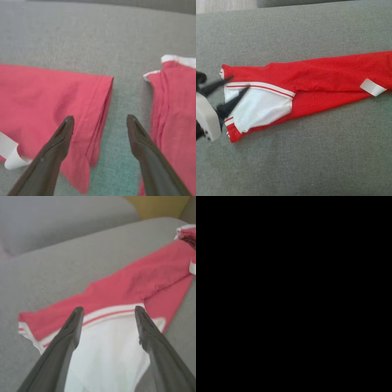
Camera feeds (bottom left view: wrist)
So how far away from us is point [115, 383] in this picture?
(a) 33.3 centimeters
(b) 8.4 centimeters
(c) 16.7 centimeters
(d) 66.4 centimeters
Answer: c
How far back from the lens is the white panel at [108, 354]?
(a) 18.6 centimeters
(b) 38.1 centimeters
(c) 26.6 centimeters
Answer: a
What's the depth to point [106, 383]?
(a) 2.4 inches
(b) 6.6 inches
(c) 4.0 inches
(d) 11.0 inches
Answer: b
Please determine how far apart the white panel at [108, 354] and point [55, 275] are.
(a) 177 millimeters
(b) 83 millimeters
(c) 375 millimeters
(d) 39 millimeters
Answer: a
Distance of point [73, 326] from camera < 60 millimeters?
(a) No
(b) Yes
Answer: a
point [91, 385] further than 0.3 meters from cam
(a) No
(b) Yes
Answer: a
